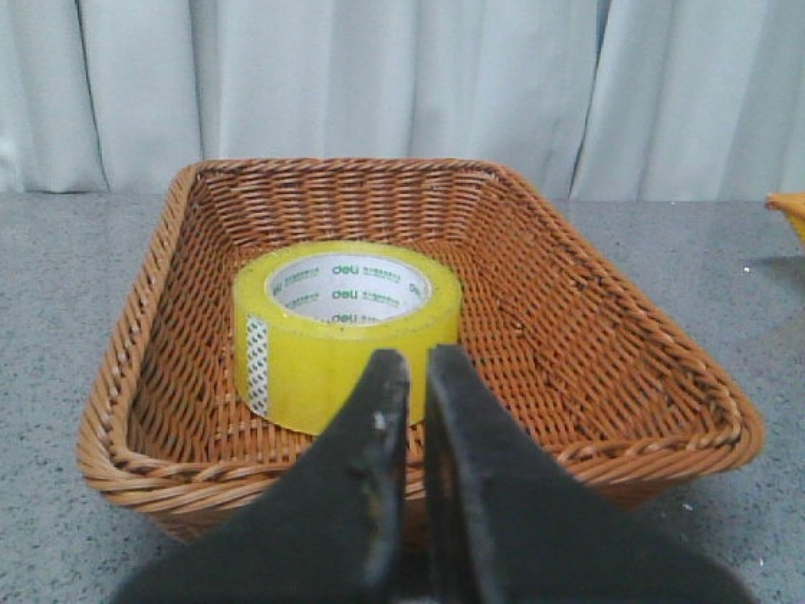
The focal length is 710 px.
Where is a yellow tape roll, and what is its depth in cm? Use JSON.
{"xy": [316, 302], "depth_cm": 37.3}
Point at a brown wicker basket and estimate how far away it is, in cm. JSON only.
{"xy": [601, 377], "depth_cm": 34.1}
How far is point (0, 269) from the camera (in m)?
0.462
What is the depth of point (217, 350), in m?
0.372
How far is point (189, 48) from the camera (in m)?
0.567
